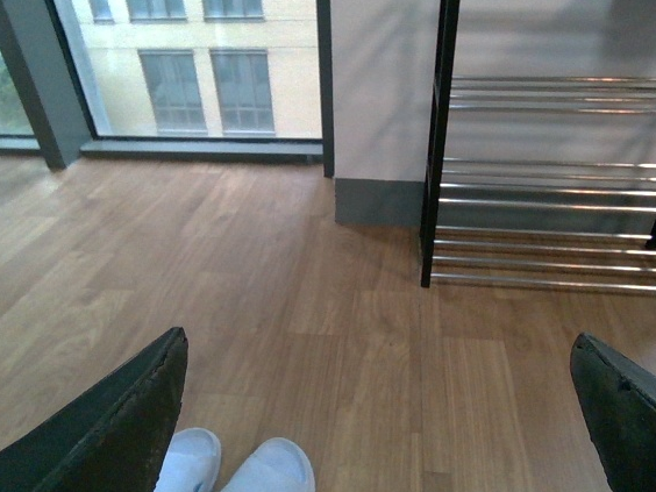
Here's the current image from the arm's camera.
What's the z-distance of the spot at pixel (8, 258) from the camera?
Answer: approximately 105.0 centimeters
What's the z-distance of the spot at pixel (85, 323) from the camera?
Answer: approximately 85.6 centimeters
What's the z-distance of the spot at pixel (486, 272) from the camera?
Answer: approximately 92.0 centimeters
